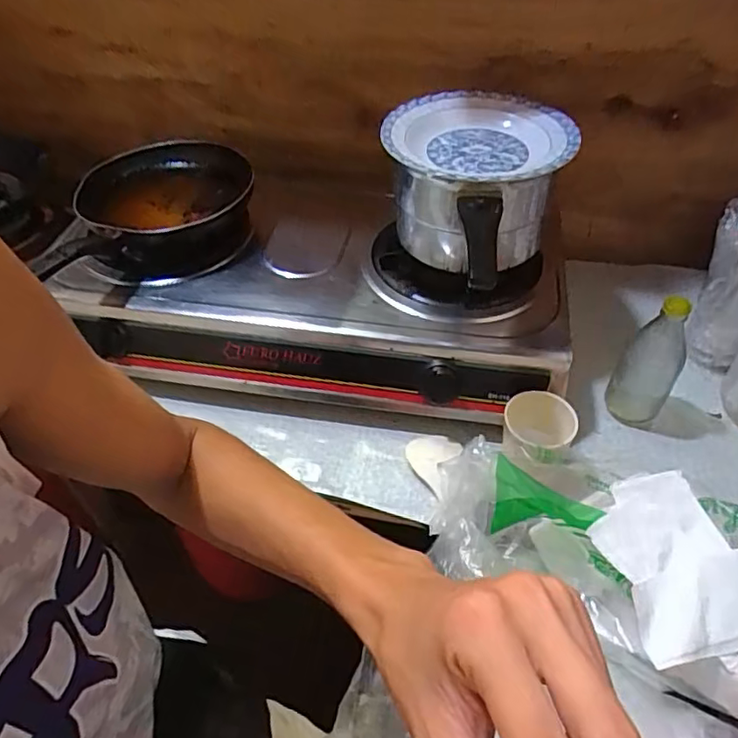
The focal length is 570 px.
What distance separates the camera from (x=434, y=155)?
2.251 feet

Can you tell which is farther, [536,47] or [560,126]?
[536,47]

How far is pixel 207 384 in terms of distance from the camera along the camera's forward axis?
2.375 feet

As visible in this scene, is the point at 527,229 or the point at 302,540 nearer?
the point at 302,540

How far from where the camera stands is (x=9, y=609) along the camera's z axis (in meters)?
0.234

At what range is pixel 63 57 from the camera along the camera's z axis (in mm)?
968

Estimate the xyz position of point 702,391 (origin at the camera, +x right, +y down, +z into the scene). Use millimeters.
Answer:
(467, 31, 802)

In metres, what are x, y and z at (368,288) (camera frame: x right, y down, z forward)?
(-0.001, -0.103, 0.738)

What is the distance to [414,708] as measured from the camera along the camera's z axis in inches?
8.79

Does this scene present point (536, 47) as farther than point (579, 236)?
No

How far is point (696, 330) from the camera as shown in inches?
29.96

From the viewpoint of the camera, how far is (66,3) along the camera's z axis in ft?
2.987

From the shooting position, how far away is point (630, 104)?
0.873m

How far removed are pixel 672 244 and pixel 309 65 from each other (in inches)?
27.03

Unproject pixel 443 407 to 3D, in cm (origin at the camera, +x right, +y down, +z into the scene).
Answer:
(9.0, 4.6, 69.0)

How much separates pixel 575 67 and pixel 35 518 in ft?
2.959

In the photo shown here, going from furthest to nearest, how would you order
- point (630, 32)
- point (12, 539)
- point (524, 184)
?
1. point (630, 32)
2. point (524, 184)
3. point (12, 539)

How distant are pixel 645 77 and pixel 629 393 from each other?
480 mm

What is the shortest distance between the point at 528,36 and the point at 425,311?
0.453 meters

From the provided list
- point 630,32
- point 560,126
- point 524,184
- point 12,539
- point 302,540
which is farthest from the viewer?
point 630,32

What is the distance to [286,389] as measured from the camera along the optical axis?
71.4cm

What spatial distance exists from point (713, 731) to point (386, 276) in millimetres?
577

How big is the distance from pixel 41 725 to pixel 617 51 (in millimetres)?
1004
